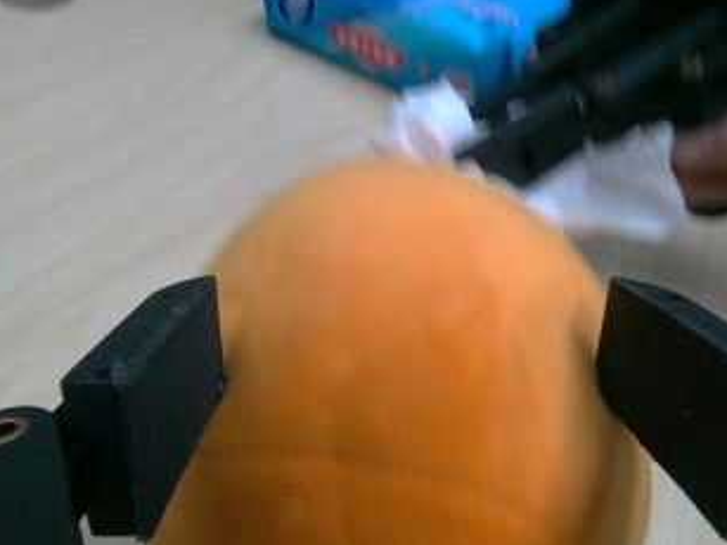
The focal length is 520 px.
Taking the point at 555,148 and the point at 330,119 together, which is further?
the point at 330,119

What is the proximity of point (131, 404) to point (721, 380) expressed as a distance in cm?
7.6

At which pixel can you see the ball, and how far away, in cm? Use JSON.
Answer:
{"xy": [396, 368], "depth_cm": 9.8}

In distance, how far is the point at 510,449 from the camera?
92 mm

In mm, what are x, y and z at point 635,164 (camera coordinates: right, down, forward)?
(83, -33, 156)

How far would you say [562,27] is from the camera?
0.185 meters

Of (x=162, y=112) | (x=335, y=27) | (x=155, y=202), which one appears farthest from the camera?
(x=335, y=27)

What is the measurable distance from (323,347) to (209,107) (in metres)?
0.256

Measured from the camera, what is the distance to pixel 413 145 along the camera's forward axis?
0.525ft

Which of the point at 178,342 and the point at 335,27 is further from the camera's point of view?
the point at 335,27

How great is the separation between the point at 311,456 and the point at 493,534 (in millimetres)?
34

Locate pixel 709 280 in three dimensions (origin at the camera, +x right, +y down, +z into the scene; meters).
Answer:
(0.184, 0.004, 0.271)

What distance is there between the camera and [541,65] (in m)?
0.169

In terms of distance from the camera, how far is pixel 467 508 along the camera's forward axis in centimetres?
8.8

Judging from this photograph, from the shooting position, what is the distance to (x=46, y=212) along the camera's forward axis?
0.238m

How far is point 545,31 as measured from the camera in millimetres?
189

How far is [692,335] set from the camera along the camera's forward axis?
7.3 centimetres

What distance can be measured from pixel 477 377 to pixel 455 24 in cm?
27.4
